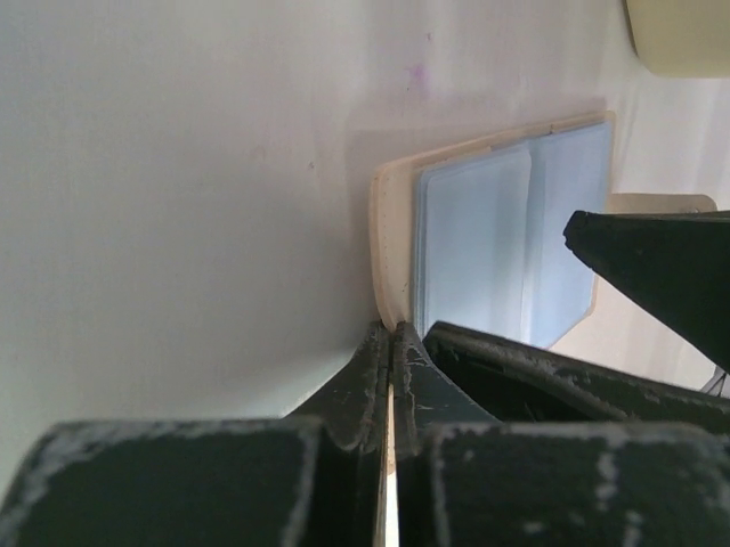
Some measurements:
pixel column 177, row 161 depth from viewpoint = 10cm
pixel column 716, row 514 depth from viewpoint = 3cm
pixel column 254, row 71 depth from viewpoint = 11cm
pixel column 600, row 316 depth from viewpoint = 27cm
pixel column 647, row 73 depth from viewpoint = 24cm
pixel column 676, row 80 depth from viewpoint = 27cm
